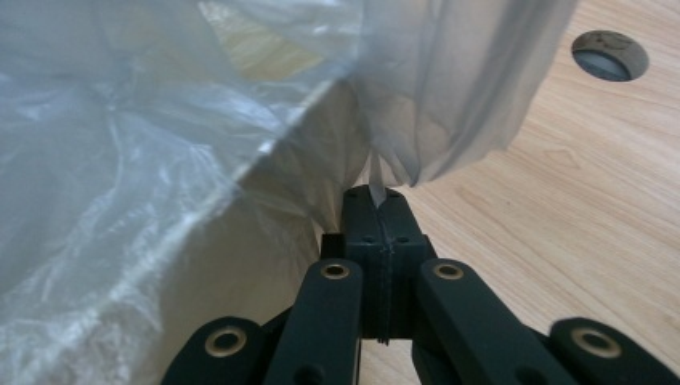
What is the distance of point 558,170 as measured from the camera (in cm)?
20.8

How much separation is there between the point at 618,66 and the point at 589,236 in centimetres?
13.6

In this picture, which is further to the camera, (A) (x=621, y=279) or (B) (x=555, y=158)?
(B) (x=555, y=158)

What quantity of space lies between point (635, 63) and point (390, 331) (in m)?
0.28

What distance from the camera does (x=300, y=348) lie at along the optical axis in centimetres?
5.1

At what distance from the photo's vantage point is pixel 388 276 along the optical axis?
8.0 cm

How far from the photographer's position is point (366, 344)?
0.17 m

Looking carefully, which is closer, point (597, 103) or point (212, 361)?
point (212, 361)

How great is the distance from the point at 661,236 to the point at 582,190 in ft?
0.14

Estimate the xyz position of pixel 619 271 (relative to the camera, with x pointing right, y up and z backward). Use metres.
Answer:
(0.147, -0.042, -0.181)

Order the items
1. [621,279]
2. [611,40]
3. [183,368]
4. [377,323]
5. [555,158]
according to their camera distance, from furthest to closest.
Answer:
[611,40]
[555,158]
[621,279]
[377,323]
[183,368]

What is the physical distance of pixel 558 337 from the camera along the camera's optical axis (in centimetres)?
5.4

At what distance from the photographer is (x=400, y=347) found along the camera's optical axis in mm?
171

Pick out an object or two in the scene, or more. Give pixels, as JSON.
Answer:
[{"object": "box", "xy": [265, 233]}, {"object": "bag", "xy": [121, 161]}]

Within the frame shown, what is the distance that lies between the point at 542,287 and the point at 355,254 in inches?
5.76

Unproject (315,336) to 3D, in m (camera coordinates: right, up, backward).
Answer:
(-0.004, -0.022, -0.054)

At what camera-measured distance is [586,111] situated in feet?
0.74

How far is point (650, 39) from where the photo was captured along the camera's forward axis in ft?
0.82
